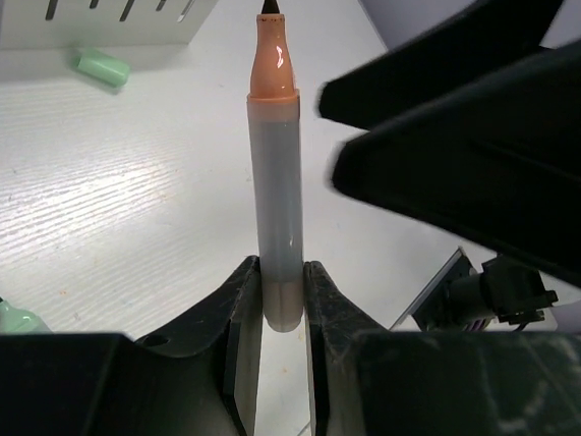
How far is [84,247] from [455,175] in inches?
11.54

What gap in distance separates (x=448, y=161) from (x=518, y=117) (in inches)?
0.77

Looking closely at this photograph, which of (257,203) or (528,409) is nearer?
(528,409)

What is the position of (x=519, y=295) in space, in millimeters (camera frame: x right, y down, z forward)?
(277, 94, 470)

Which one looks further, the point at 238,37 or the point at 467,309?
the point at 467,309

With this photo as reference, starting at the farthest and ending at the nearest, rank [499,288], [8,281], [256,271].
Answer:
[499,288], [8,281], [256,271]

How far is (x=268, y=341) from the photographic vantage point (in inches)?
4.18

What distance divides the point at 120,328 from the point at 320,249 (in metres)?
0.232

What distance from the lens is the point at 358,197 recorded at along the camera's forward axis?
10.1cm

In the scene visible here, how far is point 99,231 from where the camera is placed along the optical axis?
31.9 centimetres

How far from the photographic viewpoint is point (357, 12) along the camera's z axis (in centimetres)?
73.5

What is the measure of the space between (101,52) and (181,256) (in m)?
0.195

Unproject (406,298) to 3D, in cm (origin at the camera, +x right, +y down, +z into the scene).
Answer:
(15.5, 10.8, 52.7)

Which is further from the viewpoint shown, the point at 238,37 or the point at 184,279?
the point at 238,37

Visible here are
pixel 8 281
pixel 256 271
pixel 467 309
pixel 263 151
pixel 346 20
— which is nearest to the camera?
pixel 263 151

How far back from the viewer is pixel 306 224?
462 millimetres

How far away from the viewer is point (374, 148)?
0.095 metres

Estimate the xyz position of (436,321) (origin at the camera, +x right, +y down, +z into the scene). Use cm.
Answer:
(20.2, 14.3, 54.3)

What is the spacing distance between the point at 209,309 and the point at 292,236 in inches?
1.37

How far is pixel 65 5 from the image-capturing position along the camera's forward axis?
12.21 inches

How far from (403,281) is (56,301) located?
40.9cm

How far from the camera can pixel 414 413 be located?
0.099 ft

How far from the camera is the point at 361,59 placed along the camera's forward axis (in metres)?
0.682
